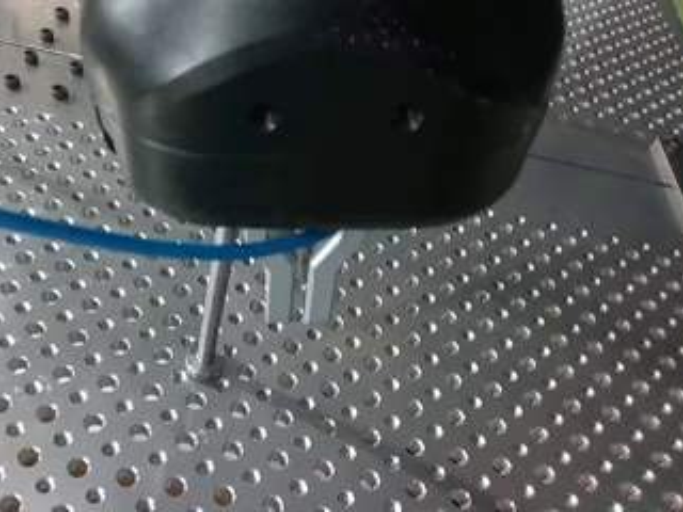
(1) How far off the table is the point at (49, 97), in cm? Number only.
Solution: 0.0
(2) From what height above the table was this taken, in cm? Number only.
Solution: 26.0
